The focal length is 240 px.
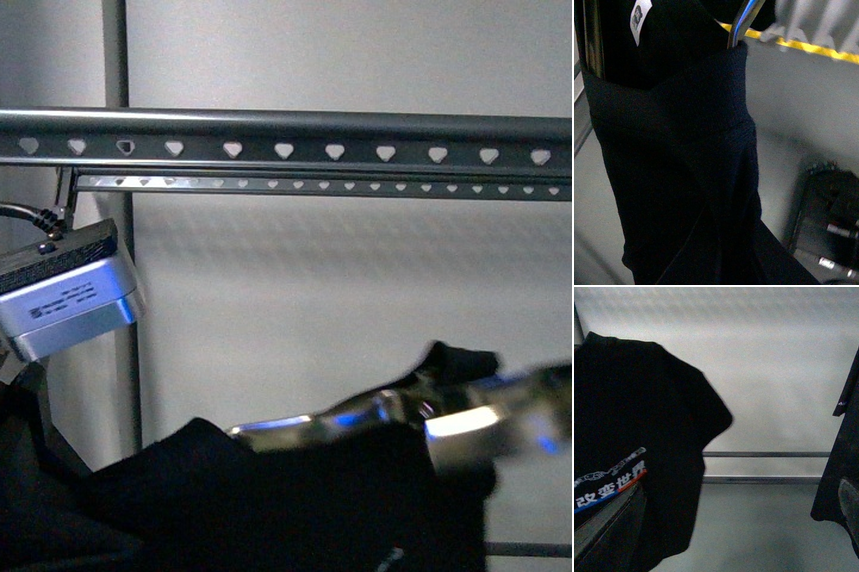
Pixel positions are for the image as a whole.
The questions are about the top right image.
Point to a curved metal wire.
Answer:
[743, 23]

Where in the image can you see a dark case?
[847, 225]

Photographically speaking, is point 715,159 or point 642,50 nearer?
point 715,159

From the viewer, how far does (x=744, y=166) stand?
69mm

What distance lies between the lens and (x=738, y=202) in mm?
70

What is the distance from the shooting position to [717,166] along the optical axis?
0.219ft

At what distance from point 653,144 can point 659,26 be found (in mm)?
65

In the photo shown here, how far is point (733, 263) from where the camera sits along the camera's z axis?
2.89 inches

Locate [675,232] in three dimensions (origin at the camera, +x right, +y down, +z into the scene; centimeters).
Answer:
(-1.9, 4.2, 11.0)

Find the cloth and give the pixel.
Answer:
(681, 166)

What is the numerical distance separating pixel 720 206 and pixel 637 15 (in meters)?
0.119

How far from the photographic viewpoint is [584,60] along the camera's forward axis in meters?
0.134

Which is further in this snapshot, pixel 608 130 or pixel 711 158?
pixel 608 130

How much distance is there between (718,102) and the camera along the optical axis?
0.065 metres

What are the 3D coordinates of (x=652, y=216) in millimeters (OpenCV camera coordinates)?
(-32, 37, 115)

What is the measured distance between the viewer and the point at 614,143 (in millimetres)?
117

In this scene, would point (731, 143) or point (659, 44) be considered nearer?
point (731, 143)

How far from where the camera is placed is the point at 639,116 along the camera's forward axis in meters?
0.099

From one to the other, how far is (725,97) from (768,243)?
42 millimetres

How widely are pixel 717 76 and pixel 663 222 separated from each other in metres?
0.079
